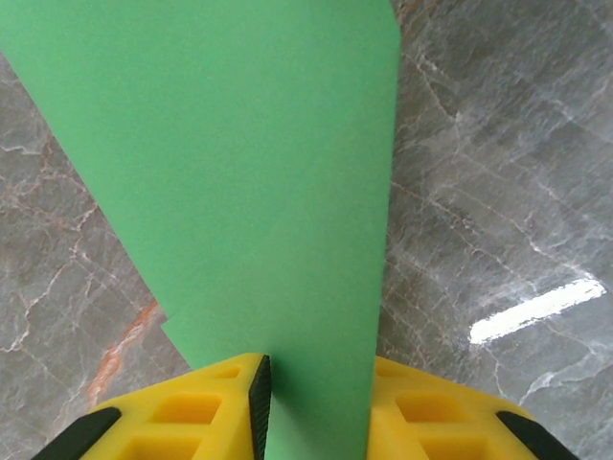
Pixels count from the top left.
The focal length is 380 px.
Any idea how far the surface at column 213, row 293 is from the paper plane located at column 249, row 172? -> 0.035 m
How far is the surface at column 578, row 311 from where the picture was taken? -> 0.089 m
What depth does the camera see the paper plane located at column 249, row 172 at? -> 0.100 m
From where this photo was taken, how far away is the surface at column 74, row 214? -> 0.110 m
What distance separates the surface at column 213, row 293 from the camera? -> 0.105 m
